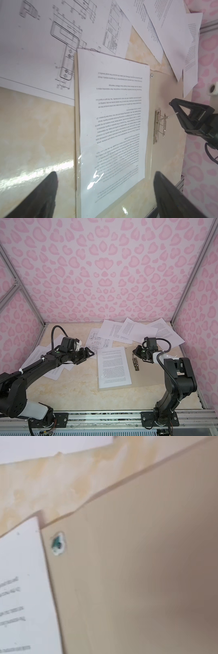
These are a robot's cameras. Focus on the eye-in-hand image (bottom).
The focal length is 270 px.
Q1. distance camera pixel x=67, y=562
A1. 16.2 centimeters.

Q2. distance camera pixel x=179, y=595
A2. 12.4 centimeters.

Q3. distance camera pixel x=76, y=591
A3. 15.9 centimeters.

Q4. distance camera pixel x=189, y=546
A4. 12.1 centimeters.

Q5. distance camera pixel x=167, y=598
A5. 12.7 centimeters.

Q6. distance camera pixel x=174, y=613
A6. 12.6 centimeters.

